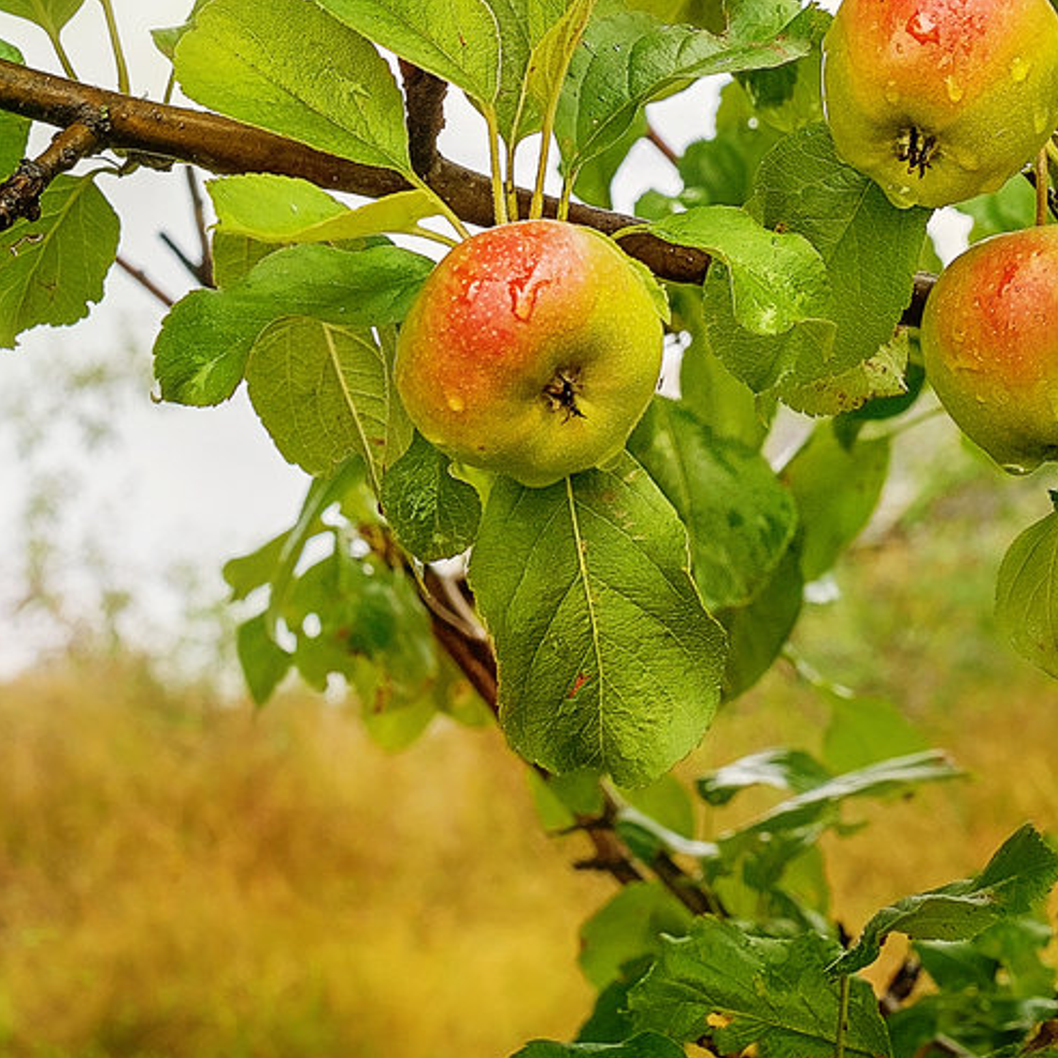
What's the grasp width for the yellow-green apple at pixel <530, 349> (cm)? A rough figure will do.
6 cm
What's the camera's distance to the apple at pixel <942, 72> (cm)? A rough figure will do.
46 cm
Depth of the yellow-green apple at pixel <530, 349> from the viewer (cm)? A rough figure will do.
46 cm
